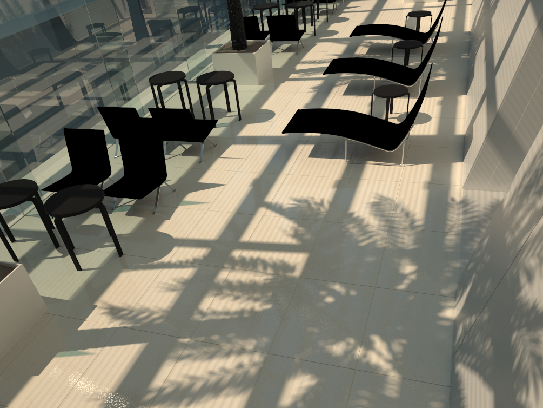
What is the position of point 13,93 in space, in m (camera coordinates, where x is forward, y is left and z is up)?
(6.81, 3.50, 1.46)

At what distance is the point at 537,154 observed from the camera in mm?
3690

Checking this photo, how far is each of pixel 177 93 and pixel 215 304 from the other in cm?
707

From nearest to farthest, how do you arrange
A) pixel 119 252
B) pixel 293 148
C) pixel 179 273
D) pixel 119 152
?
pixel 179 273 → pixel 119 252 → pixel 293 148 → pixel 119 152

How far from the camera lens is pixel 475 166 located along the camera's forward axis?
20.2 feet

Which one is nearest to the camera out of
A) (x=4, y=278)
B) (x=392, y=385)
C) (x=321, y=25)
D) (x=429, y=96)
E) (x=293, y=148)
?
(x=392, y=385)

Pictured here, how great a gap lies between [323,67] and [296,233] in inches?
256

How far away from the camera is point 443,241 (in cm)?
545

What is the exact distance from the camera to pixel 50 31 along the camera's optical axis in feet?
24.4

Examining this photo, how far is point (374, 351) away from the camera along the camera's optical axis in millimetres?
4140

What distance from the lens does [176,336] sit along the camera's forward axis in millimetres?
4551

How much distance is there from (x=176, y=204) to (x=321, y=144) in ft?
8.66

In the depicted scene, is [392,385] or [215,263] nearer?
[392,385]

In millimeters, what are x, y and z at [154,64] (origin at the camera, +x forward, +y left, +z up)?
(10058, 2322, 2710)

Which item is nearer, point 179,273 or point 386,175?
point 179,273

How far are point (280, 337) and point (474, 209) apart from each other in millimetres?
3136

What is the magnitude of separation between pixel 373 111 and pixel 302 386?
20.2ft

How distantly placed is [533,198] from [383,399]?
190 cm

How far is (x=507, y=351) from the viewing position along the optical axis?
112 inches

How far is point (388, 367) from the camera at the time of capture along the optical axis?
156 inches

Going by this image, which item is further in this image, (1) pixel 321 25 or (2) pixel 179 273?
(1) pixel 321 25

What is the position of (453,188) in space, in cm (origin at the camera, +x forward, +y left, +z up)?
(641, -242, 20)

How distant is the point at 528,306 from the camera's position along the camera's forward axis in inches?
110
